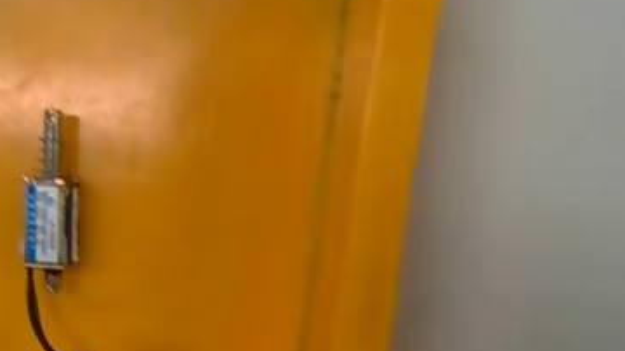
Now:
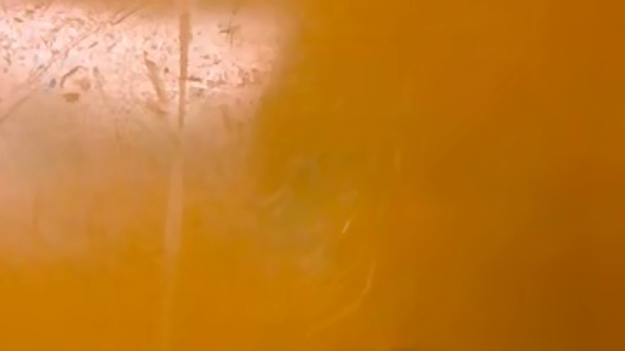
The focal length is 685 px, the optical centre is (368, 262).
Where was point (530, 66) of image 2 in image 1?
out of view
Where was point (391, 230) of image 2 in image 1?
[60, 21]
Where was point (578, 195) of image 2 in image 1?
[209, 3]
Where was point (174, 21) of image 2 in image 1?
out of view
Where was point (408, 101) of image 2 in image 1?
out of view
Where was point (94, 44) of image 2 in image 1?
out of view
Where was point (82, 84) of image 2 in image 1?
out of view
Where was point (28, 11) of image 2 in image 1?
out of view
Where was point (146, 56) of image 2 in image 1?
out of view
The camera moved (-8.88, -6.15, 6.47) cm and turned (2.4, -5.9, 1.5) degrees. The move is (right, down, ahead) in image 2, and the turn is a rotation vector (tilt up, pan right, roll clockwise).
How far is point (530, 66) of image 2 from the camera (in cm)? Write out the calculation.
Same point in image 1: out of view, so can't triangulate
Estimated depth ~ 17.6 cm
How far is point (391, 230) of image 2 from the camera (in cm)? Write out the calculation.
Same point in image 1: (60, 21)
Lens distortion: small
With the camera's turn undone = (60, 21) rotated by (-2.4, 5.9, -1.5) degrees = (139, 68)
Shift in x = 139 - 391 = -252 px
Pixels from centre = 139 - 368 = -229 px
Depth = (focal length * move right - pixels from centre * move ahead) / shift = (685 * (-8.88) - (-229) * 6.47) / (-252) = (-6082.8 - (-1481.63)) / (-252) = -4601.17 / (-252) = 18.3 cm
